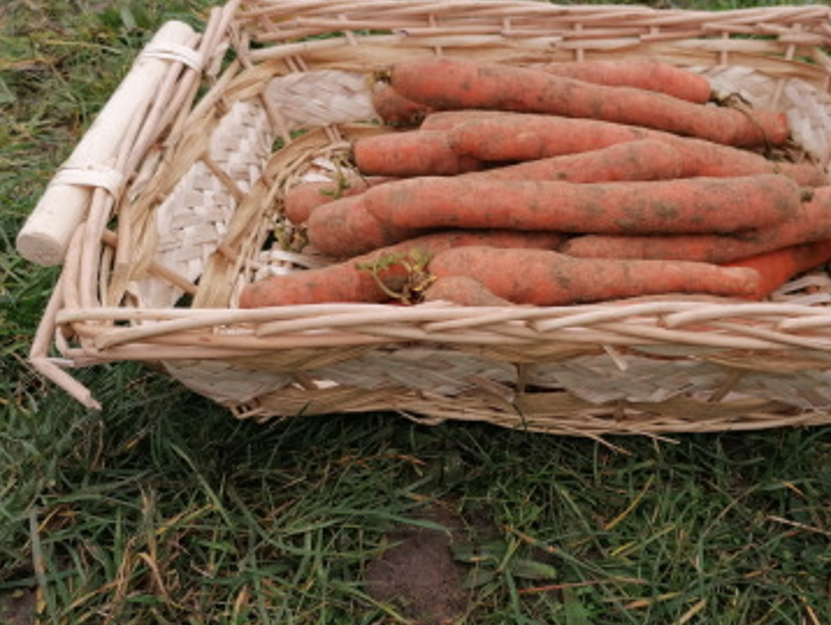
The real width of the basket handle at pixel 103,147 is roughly 1 inch.
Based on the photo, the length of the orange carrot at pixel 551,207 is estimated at 8 inches.
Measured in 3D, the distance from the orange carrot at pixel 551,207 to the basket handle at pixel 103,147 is 7 inches.
